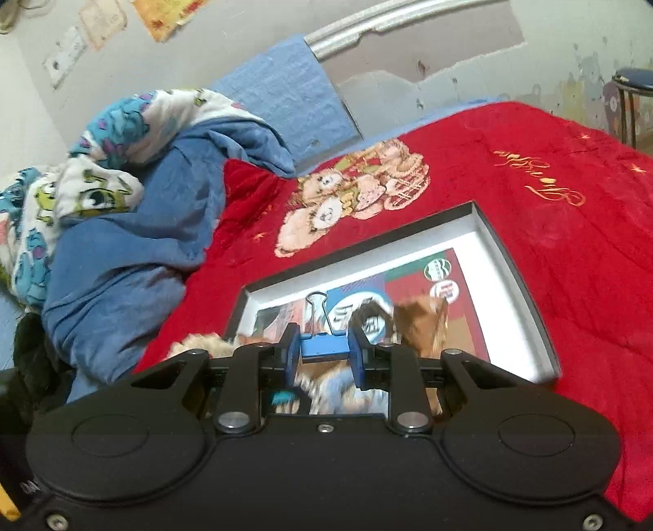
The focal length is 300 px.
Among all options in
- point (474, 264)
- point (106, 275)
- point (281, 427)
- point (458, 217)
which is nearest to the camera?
point (281, 427)

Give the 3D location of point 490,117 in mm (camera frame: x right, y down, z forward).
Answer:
(340, -285, 509)

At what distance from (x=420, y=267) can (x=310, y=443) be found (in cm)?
28.6

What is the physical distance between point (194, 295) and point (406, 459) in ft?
1.846

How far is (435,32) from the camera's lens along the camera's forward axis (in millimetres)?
711

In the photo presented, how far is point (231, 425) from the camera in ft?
0.175

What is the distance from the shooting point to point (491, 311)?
233 millimetres

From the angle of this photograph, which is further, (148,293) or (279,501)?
(148,293)

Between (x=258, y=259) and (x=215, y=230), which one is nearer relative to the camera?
(x=258, y=259)

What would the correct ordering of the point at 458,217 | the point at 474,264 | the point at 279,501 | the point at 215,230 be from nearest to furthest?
the point at 279,501
the point at 474,264
the point at 458,217
the point at 215,230

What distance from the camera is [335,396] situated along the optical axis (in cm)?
22.9

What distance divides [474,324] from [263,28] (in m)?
0.977

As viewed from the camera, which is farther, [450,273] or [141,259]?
[141,259]

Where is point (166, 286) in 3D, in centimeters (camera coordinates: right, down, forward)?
(-31.1, 5.7, 54.1)

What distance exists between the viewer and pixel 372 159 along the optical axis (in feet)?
2.003

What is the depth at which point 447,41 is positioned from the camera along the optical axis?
72.2 cm

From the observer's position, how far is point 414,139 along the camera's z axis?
591 mm

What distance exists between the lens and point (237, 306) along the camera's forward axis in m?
0.386

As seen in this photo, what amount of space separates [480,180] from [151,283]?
1.927 feet

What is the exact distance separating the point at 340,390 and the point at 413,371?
0.173m

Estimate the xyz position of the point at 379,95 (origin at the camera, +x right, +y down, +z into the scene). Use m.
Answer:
(0.173, -0.508, 0.853)

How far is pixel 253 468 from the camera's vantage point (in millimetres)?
42

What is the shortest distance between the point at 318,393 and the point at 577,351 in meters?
0.220
